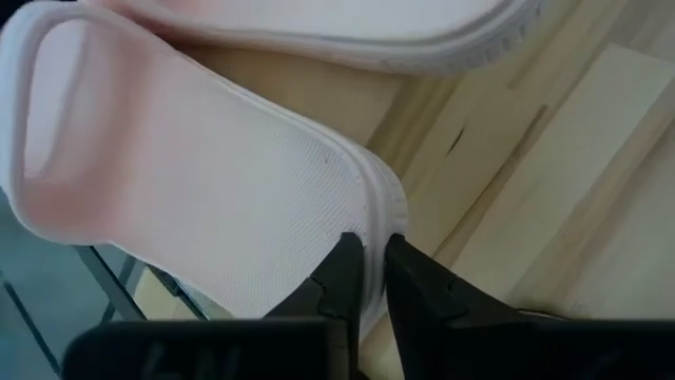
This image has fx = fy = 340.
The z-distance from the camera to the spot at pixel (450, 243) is 27 cm.
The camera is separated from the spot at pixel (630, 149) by 22 cm.
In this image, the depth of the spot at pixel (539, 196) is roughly 24 cm.
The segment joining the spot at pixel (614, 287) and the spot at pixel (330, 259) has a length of 23 cm.
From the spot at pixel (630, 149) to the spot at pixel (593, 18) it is 9 cm.
